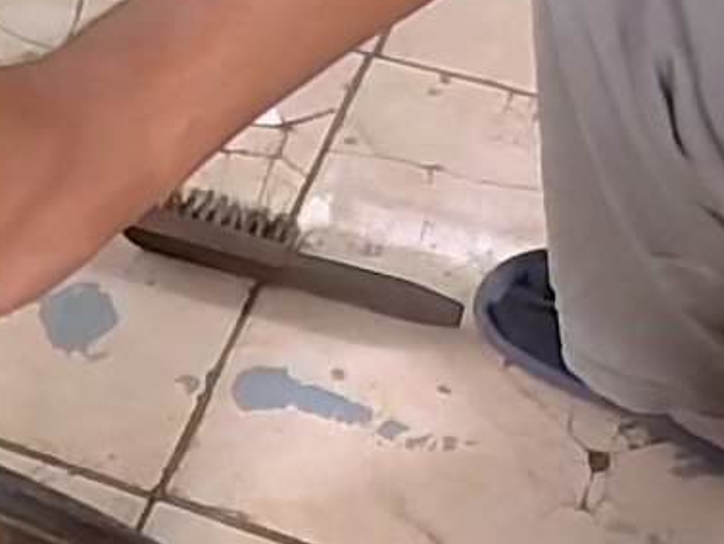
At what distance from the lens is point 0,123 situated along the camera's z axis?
0.28m

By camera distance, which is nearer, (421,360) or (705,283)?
(705,283)

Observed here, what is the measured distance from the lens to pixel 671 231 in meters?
0.46

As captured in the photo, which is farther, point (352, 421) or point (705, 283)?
point (352, 421)

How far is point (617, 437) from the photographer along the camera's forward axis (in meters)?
0.70

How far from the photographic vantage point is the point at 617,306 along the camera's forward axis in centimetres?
54.9

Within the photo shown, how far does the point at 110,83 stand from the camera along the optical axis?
0.28 metres

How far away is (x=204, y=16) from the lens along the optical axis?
0.944 ft

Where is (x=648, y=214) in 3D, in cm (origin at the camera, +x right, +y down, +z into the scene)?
(11.7, -2.3, 45.3)

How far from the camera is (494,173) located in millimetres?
833

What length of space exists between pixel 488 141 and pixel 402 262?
0.444 feet

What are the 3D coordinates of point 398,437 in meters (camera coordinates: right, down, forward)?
(0.023, 0.107, 0.705)

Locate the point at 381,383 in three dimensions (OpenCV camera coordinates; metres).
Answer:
(0.013, 0.074, 0.726)

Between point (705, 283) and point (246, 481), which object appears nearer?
point (705, 283)

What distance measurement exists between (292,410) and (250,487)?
0.06 metres

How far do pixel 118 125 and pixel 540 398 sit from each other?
0.49 metres

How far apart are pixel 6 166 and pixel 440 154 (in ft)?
1.96

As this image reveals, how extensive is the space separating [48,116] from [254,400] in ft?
1.52

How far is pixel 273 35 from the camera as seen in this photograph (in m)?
0.29

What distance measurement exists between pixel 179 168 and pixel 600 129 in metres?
0.20
